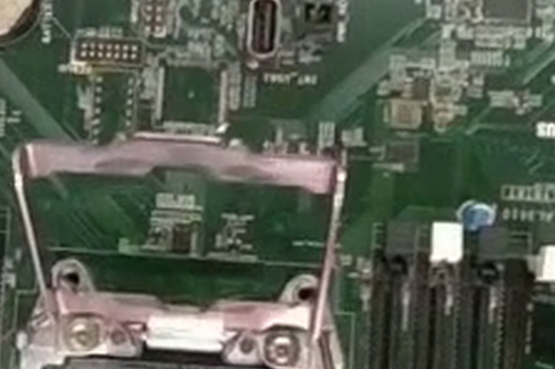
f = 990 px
Would a 10 cm slot accommodate the cpu cover widthwise?
A) No
B) Yes
Answer: B
Depth reading at the cpu cover?
A) 88.4 cm
B) 11.9 cm
C) 45.3 cm
D) 23.3 cm
Answer: D
